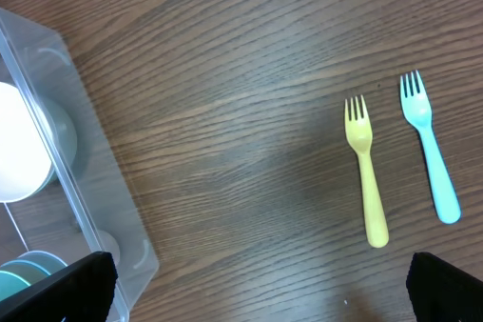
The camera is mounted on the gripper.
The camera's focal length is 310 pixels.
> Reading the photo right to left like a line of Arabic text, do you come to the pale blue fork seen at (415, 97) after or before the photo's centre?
before
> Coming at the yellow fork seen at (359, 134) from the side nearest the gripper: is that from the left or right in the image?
left
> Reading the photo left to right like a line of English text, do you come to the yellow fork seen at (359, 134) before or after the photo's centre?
after
